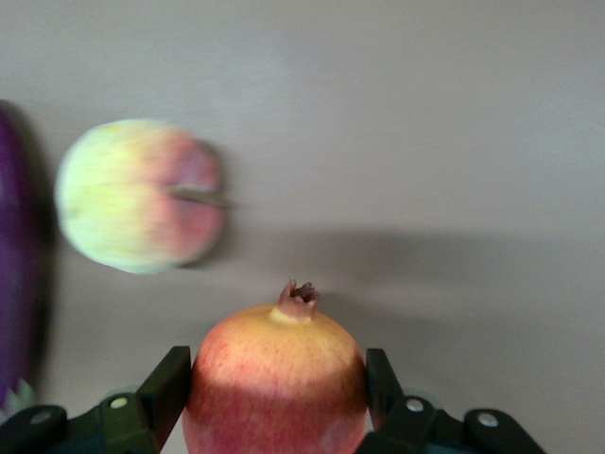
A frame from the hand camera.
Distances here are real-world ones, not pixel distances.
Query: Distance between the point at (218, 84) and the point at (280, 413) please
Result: 18.7 centimetres
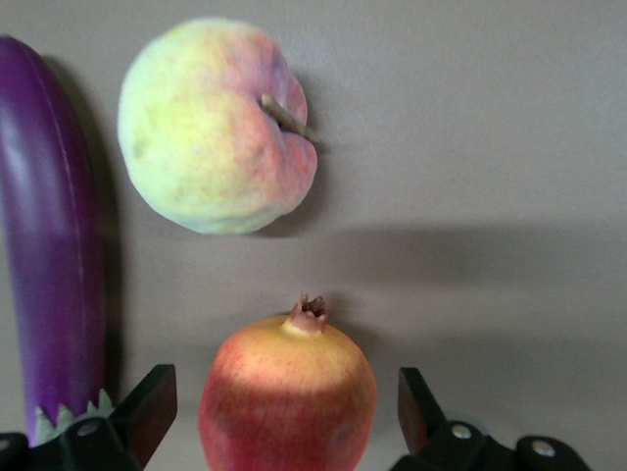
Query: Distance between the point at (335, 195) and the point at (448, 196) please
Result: 5.5 centimetres
